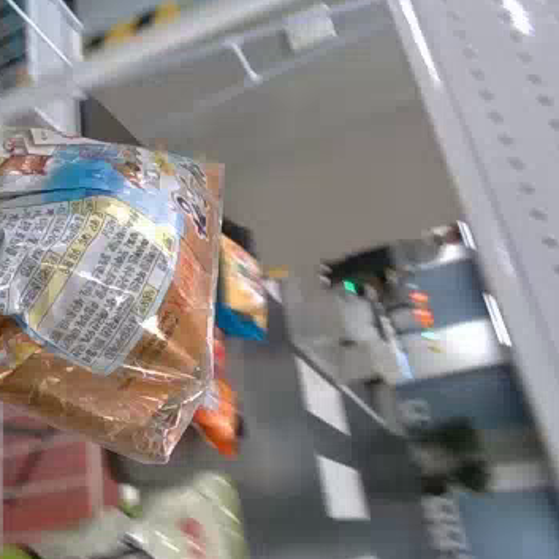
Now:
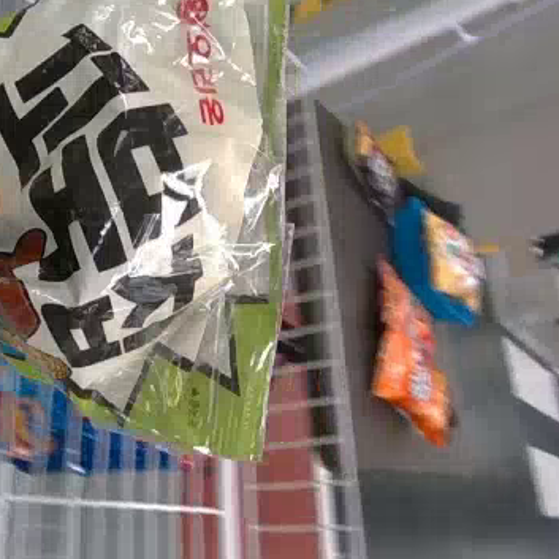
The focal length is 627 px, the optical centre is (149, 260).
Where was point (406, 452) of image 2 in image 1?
[195, 460]
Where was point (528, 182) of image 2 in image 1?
[308, 212]
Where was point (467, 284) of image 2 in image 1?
[255, 301]
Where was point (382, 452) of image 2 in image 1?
[176, 461]
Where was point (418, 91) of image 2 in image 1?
[214, 122]
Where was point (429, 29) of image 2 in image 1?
[185, 34]
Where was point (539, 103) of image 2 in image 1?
[314, 140]
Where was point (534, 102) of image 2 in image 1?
[310, 138]
